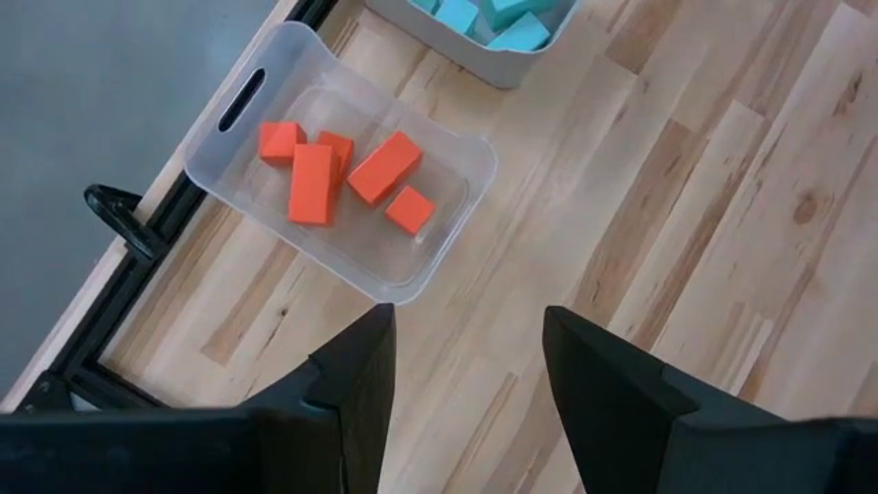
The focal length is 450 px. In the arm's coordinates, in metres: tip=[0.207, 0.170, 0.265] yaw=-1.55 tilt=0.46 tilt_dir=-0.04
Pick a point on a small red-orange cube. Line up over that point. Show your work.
Small red-orange cube: at (409, 210)
Going straight down, the gripper lands at: (446, 308)
Error right in the image ≈ -0.030 m
Error up in the image ≈ 0.080 m
Image right, in the arm's axes = (cos(yaw), sin(yaw)) = (cos(-1.55), sin(-1.55)) = (0.021, -1.000)
Image up, in the arm's axes = (-sin(yaw), cos(yaw)) = (1.000, 0.021)
Move = error right × image right + error up × image up = -0.030 × (0.021, -1.000) + 0.080 × (1.000, 0.021) = (0.079, 0.032) m
Target = tip + move = (0.207, 0.170) + (0.079, 0.032) = (0.286, 0.202) m
Length of the move = √(0.079² + 0.032²) = 0.085 m
Lined up to begin with (within 0.02 m)? 0.085 ≥ 0.02, so no
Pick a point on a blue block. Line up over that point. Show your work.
Blue block: at (523, 39)
Going straight down, the gripper lands at: (446, 308)
Error right in the image ≈ 0.067 m
Error up in the image ≈ 0.230 m
Image right, in the arm's axes = (cos(yaw), sin(yaw)) = (cos(-1.55), sin(-1.55)) = (0.021, -1.000)
Image up, in the arm's axes = (-sin(yaw), cos(yaw)) = (1.000, 0.021)
Move = error right × image right + error up × image up = 0.067 × (0.021, -1.000) + 0.230 × (1.000, 0.021) = (0.231, -0.062) m
Target = tip + move = (0.207, 0.170) + (0.231, -0.062) = (0.438, 0.108) m
Length of the move = √(0.231² + (-0.062)²) = 0.239 m
Lined up to begin with (within 0.02 m)? 0.239 ≥ 0.02, so no
